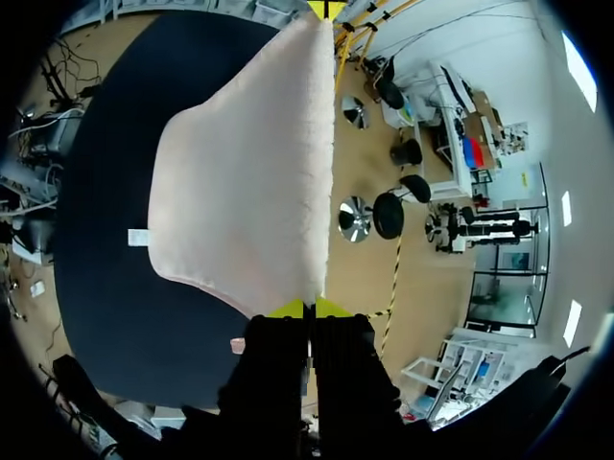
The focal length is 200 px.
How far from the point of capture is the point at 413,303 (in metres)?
1.999

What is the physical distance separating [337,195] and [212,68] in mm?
1233

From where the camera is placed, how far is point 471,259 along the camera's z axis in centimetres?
332.0

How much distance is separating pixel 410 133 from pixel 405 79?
0.747 metres

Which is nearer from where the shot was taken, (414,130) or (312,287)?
(312,287)

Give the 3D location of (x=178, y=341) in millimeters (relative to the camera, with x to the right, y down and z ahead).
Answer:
(-282, 244, 310)

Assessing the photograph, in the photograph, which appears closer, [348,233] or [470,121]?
[348,233]

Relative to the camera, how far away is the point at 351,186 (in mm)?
1562

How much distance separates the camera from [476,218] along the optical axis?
6.666 feet

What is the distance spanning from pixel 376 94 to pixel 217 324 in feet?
7.665

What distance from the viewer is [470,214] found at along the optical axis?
185.4 cm

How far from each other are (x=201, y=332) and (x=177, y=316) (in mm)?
63

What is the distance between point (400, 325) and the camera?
6.127ft

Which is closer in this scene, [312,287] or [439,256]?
[312,287]

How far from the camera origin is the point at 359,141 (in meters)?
1.639

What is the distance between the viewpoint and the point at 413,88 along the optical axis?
187.9cm

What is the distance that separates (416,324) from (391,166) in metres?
1.897

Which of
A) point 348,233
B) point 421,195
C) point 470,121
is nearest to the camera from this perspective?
point 421,195

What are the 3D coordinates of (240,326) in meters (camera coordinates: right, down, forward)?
(-0.157, 0.218, 0.387)

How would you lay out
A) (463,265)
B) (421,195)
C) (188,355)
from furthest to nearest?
1. (463,265)
2. (421,195)
3. (188,355)

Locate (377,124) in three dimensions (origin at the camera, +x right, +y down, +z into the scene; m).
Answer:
(0.670, -1.051, 1.789)

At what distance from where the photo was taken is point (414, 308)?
2015 mm

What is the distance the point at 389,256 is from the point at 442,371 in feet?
10.191
